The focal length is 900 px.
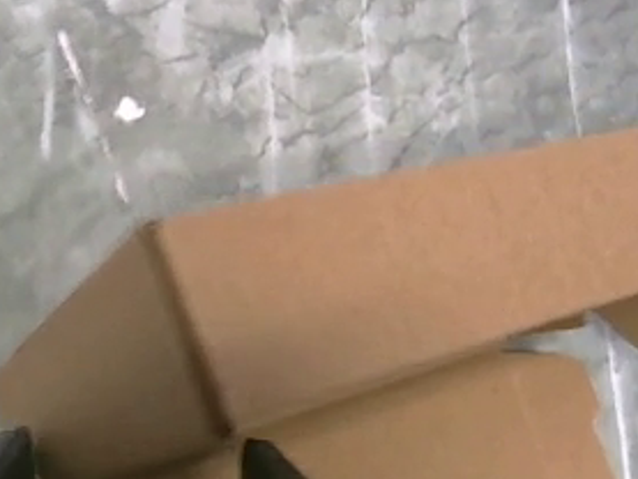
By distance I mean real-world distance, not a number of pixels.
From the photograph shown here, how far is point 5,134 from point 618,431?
17.5 centimetres

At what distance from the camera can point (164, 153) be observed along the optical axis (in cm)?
19.8

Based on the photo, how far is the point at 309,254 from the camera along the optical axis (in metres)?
0.110

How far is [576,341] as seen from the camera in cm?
25.2

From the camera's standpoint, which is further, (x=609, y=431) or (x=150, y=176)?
(x=609, y=431)

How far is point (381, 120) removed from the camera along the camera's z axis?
0.776 ft

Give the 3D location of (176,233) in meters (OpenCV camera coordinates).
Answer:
(-0.017, -0.001, 0.104)

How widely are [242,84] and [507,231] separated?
105mm

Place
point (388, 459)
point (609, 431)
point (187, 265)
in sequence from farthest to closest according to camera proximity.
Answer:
point (609, 431) → point (388, 459) → point (187, 265)

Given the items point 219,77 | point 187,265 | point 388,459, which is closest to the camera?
point 187,265

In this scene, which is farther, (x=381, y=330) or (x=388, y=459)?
(x=388, y=459)

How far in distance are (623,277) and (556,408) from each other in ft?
0.318

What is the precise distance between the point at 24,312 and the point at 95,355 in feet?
0.186

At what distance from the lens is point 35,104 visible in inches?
7.25

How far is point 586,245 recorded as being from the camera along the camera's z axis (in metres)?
0.132

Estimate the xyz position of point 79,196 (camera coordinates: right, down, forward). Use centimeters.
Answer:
(-4.9, -0.9, 18.3)

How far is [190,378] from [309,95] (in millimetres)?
135

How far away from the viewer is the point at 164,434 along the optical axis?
0.358ft

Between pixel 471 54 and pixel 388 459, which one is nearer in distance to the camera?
pixel 388 459

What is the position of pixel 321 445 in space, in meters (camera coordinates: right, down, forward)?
(0.000, 0.042, 0.183)

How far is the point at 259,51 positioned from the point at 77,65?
0.155 feet

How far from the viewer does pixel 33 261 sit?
0.174m

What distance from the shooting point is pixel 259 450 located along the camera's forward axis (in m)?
0.132
